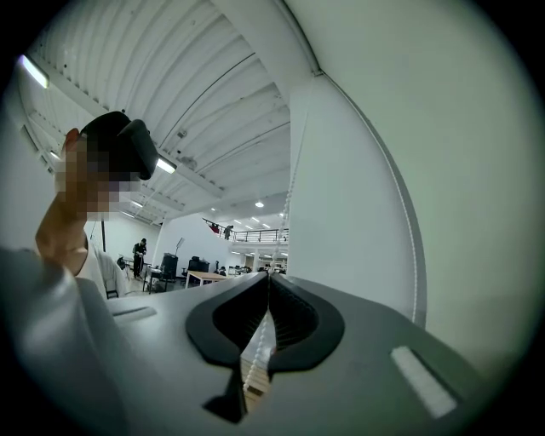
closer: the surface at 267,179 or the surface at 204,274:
the surface at 267,179
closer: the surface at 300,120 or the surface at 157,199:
the surface at 300,120
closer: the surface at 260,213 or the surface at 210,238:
the surface at 260,213
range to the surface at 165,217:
3.55 meters
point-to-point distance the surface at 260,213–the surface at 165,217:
3.21 meters
